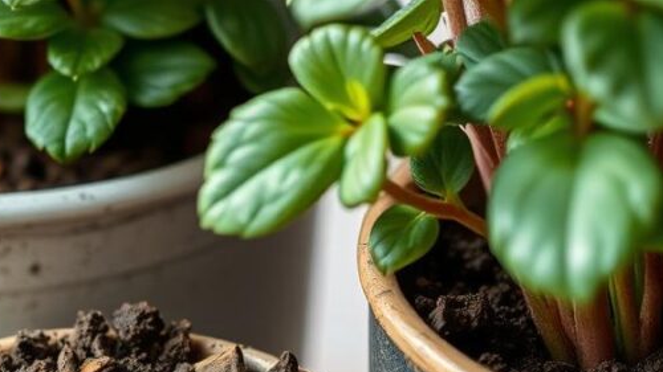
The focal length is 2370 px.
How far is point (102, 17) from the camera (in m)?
0.52
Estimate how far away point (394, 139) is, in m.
0.42
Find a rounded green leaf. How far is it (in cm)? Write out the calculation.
Position in the image: (573, 211)
Endpoints: (501, 260), (650, 156)
Span in pixels = √((650 − 501)² + (260 − 156)²) = 182 px
True span ≈ 3.0 cm
Depth = focal length × true span ÷ span in pixels = 2370 × 3.0 ÷ 182 = 39.1 cm
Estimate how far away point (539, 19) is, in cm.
39.8
